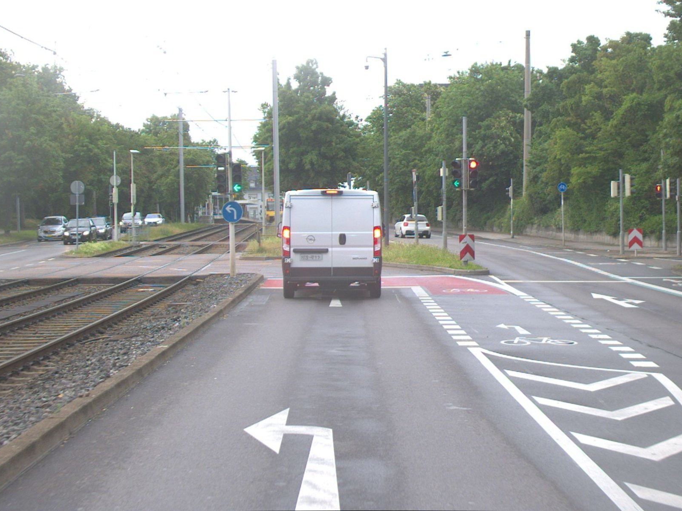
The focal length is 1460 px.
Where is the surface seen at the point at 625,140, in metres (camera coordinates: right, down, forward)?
(13.33, -5.35, 68.28)

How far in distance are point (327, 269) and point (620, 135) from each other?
4374 cm

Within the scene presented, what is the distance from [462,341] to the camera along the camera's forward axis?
62.9ft

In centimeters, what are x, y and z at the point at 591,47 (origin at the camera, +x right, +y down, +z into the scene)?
(1300, -1071, 7553)

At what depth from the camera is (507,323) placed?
2250 centimetres

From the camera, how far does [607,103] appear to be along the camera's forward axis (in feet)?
235

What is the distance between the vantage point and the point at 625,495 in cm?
838

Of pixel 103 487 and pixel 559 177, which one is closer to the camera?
pixel 103 487

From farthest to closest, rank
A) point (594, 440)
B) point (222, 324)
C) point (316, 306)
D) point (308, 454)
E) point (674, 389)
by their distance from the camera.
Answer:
point (316, 306), point (222, 324), point (674, 389), point (594, 440), point (308, 454)

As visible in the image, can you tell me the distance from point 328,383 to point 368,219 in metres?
14.8

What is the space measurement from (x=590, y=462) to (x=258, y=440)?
2.39 metres

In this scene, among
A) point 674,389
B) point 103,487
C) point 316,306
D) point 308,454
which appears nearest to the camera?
point 103,487

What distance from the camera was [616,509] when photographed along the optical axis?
25.8 feet

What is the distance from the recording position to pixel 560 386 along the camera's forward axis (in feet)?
45.8

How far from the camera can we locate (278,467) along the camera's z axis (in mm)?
9317

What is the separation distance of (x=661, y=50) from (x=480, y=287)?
35531 millimetres

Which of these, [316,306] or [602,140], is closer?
[316,306]

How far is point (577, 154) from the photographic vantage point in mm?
68603

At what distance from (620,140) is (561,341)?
2074 inches

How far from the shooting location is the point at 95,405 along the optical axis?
1134 cm

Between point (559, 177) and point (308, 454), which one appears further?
point (559, 177)

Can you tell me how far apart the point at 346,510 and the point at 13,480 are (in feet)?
6.48

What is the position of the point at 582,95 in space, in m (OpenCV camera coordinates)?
(12.67, -8.35, 76.33)
